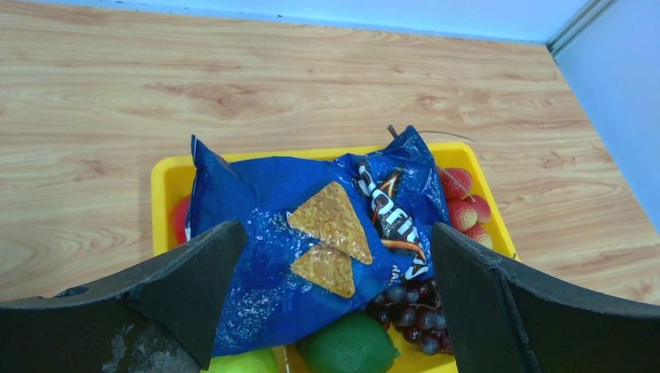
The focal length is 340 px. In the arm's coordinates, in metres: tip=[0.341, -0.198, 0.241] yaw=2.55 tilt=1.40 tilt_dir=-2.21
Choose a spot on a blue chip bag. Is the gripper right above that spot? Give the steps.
Blue chip bag: pixel (253, 190)
Where the gripper would land: (290, 287)
Offset right in the image ≈ -0.036 m
Offset up in the image ≈ 0.071 m
Image right, in the arm's axes = (cos(yaw), sin(yaw)) = (cos(2.55), sin(2.55)) = (-0.830, 0.558)
Image up, in the arm's axes = (-sin(yaw), cos(yaw)) = (-0.558, -0.830)
Move = offset right × image right + offset up × image up = -0.036 × (-0.830, 0.558) + 0.071 × (-0.558, -0.830) = (-0.010, -0.079) m
Target = tip + move = (0.341, -0.198) + (-0.010, -0.079) = (0.331, -0.277) m
Length of the move = √((-0.010)² + (-0.079)²) = 0.080 m
Lined up (within 0.02 m)? 0.080 ≥ 0.02, so no
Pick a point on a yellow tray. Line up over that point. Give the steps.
Yellow tray: pixel (173, 174)
Where the gripper would land: (290, 287)
Offset right in the image ≈ -0.111 m
Offset up in the image ≈ 0.108 m
Image right, in the arm's axes = (cos(yaw), sin(yaw)) = (cos(2.55), sin(2.55)) = (-0.830, 0.558)
Image up, in the arm's axes = (-sin(yaw), cos(yaw)) = (-0.558, -0.830)
Move = offset right × image right + offset up × image up = -0.111 × (-0.830, 0.558) + 0.108 × (-0.558, -0.830) = (0.032, -0.152) m
Target = tip + move = (0.341, -0.198) + (0.032, -0.152) = (0.373, -0.350) m
Length of the move = √(0.032² + (-0.152)²) = 0.155 m
Lined up before moving (within 0.02 m)? 0.155 ≥ 0.02, so no
